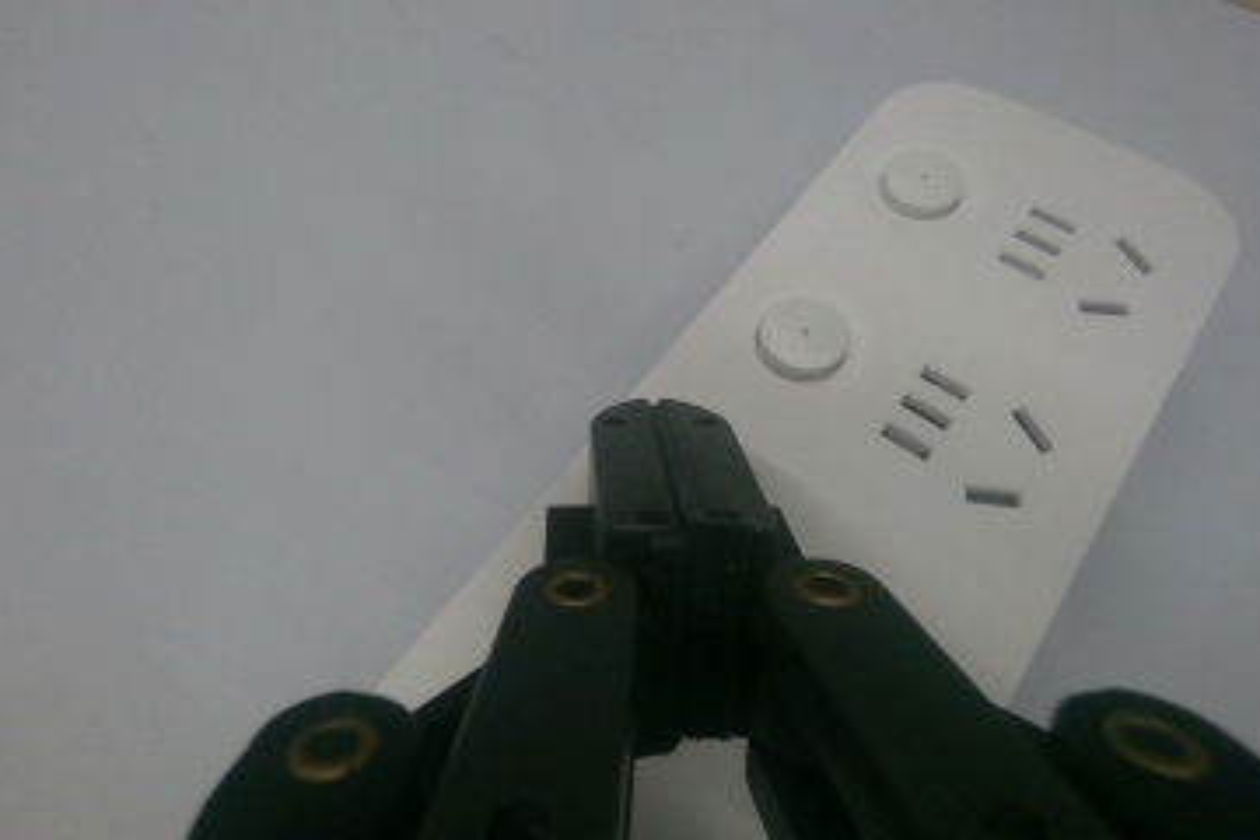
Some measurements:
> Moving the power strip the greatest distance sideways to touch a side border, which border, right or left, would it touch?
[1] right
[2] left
[2] left
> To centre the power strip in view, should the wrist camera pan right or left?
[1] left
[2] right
[2] right
